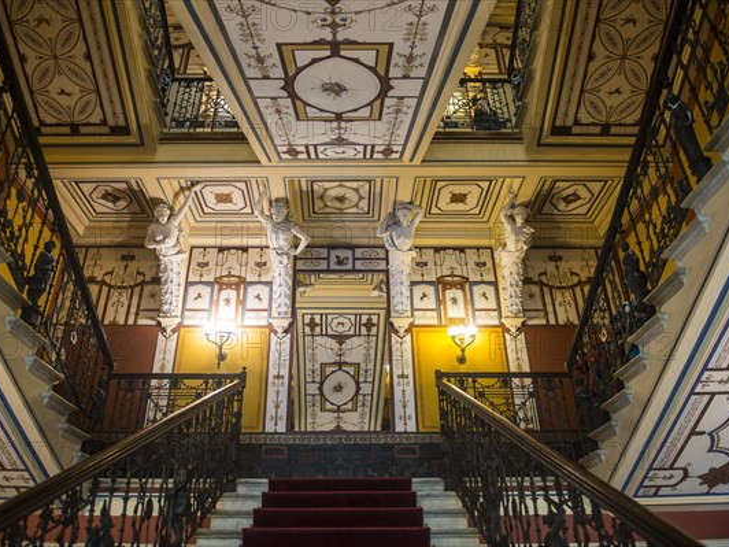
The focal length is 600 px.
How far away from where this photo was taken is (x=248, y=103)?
241 inches

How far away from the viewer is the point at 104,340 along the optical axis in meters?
5.91

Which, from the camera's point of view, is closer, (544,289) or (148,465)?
(148,465)

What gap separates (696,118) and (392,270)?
13.3ft

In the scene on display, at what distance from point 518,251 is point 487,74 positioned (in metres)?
2.68

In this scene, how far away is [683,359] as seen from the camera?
156 inches

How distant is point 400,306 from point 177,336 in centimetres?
315

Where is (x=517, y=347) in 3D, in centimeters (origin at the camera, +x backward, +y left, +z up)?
(-829, -210, -102)

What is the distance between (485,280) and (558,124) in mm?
2545

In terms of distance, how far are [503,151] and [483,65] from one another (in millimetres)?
2433

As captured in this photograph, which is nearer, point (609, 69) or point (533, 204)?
point (609, 69)

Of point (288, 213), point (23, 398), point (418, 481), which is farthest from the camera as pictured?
point (288, 213)

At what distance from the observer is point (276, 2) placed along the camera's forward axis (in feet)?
15.9

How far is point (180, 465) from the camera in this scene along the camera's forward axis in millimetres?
3755

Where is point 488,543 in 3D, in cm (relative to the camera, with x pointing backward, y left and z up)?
(-365, -75, -163)

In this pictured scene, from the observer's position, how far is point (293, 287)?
8602mm

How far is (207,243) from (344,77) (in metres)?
4.21

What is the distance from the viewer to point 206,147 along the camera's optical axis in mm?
7495

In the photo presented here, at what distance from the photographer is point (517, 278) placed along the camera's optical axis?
8542 millimetres

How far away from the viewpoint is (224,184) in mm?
8258

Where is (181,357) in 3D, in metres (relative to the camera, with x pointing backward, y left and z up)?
(-8.22, 2.53, -1.16)

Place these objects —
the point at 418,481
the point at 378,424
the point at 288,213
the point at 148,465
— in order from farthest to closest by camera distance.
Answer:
the point at 378,424 → the point at 288,213 → the point at 418,481 → the point at 148,465
